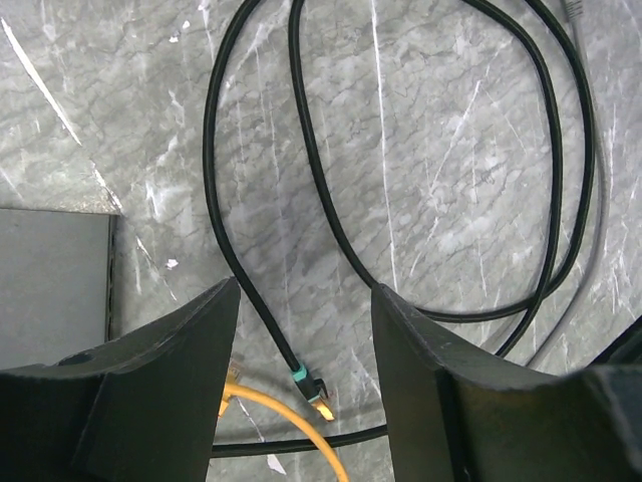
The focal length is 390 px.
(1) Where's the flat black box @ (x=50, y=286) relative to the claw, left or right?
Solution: Left.
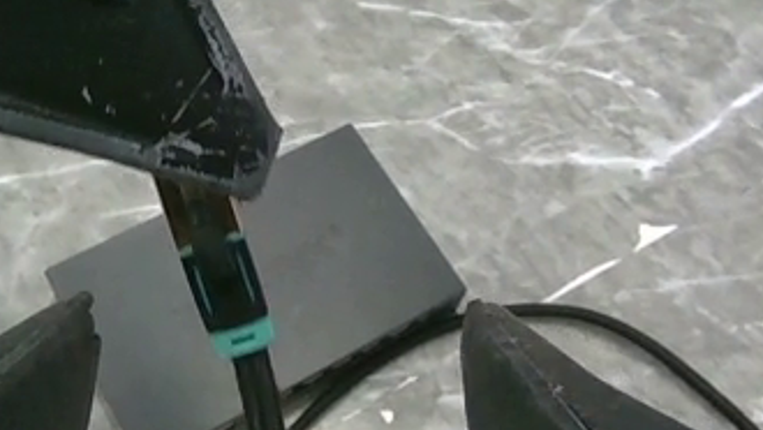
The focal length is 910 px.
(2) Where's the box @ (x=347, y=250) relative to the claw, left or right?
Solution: Right.
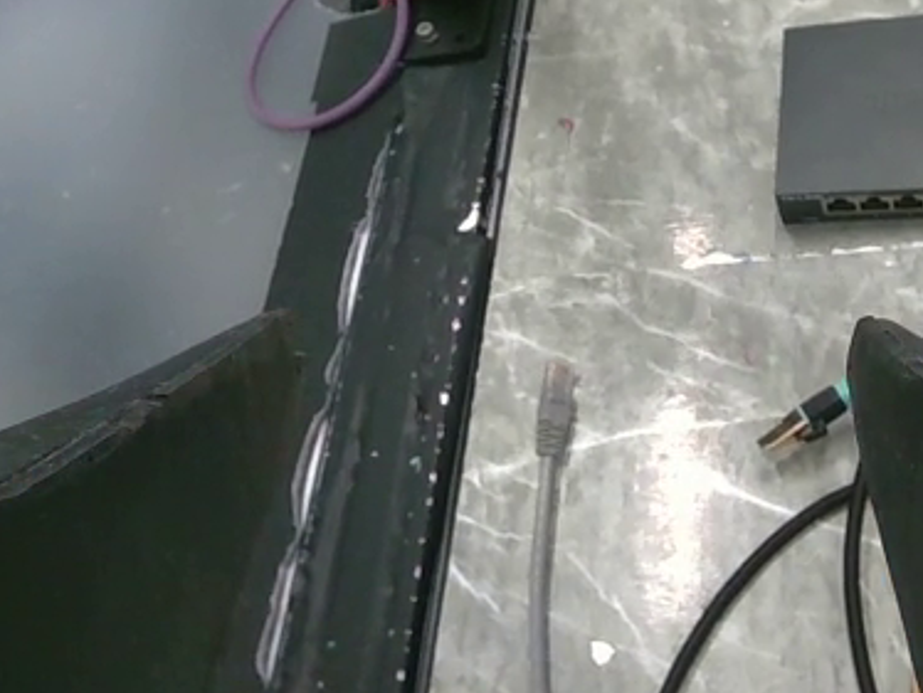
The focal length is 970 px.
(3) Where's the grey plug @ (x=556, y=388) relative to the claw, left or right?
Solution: Left.
